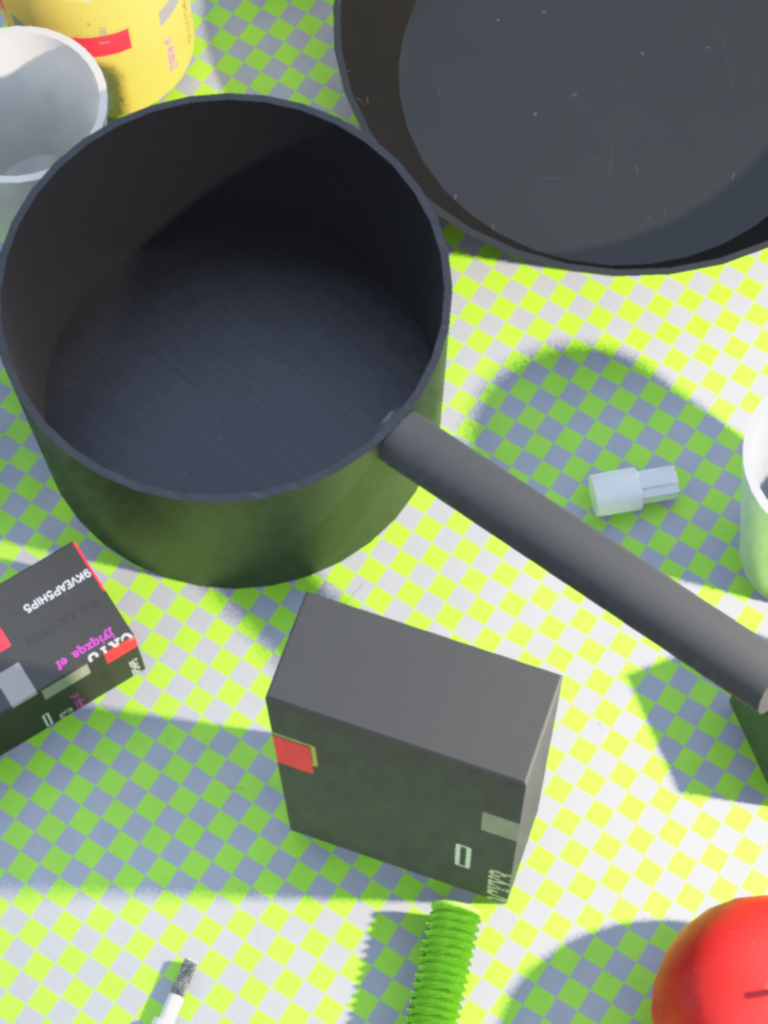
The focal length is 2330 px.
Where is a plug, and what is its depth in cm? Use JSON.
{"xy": [631, 489], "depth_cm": 91.7}
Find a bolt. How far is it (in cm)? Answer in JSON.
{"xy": [177, 993], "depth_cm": 85.2}
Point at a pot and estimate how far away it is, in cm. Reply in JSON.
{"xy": [274, 364], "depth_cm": 95.1}
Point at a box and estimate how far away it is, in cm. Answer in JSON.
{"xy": [410, 745], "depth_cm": 72.2}
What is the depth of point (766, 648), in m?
0.778
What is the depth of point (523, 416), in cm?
94.5
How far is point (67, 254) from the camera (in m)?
0.928
